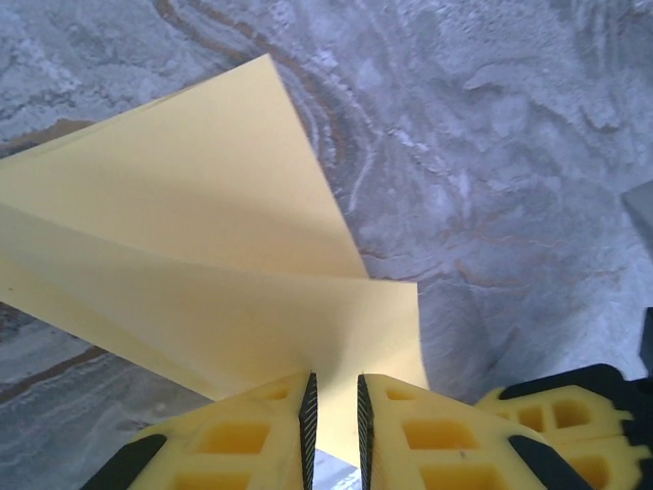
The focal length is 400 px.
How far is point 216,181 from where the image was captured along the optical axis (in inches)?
3.66

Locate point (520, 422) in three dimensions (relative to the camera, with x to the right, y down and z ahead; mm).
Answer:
(63, 59, 132)

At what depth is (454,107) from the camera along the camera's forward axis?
0.134 metres

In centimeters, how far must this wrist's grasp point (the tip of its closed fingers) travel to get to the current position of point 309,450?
1.3

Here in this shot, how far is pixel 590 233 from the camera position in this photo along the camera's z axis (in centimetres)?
19.6

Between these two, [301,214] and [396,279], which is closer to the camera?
[301,214]

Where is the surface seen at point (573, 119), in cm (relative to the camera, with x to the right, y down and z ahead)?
(10.8, -5.6, 17.7)

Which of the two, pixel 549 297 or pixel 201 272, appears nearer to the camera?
pixel 201 272

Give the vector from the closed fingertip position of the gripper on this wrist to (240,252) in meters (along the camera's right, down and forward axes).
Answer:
(-0.023, -0.033, 0.005)

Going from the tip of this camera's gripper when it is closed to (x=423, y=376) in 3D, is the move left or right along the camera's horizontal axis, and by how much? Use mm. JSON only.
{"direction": "right", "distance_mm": 31}

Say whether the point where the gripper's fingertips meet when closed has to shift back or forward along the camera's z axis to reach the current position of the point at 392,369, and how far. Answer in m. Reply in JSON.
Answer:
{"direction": "forward", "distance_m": 0.036}

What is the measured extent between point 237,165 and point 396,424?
66 mm

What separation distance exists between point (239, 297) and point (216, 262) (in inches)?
0.41

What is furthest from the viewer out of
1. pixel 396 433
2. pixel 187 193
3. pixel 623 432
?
pixel 623 432

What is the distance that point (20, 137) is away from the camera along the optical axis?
0.237ft

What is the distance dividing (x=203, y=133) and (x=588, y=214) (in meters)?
0.185

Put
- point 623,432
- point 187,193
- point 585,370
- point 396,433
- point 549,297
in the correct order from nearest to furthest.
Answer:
point 396,433
point 187,193
point 623,432
point 585,370
point 549,297

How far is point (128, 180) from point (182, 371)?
44 mm

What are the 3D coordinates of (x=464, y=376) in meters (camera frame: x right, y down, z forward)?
(0.050, 0.049, 0.151)

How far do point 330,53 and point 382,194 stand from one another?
0.136 ft

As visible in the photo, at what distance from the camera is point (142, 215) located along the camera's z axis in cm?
8.5

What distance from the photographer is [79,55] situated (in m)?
0.076

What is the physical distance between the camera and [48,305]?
0.252 feet

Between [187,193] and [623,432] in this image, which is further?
[623,432]

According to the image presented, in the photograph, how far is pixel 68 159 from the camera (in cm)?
7.7

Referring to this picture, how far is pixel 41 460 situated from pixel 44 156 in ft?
0.196

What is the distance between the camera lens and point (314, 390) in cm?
8.8
